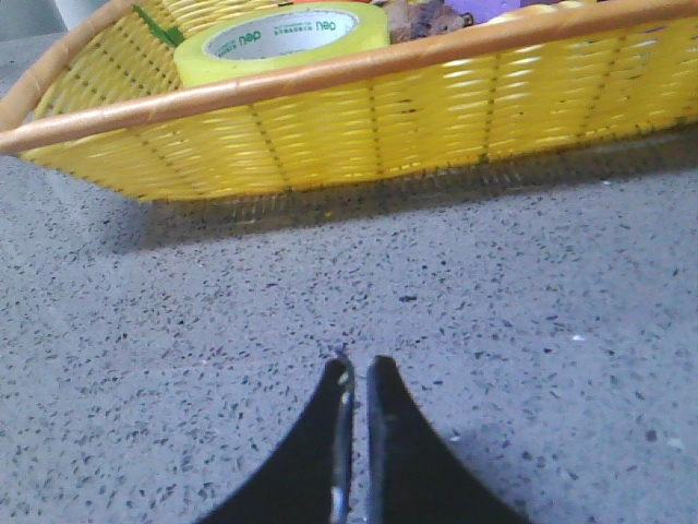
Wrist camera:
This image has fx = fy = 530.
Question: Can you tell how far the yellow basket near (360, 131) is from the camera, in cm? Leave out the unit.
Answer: 21

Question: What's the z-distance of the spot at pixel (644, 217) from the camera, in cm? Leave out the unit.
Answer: 21

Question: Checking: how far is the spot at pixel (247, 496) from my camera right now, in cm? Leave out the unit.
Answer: 7

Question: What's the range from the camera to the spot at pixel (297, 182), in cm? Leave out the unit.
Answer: 24

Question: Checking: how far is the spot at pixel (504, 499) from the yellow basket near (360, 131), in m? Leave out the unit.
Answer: 0.14

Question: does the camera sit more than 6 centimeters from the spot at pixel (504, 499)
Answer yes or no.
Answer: Yes.

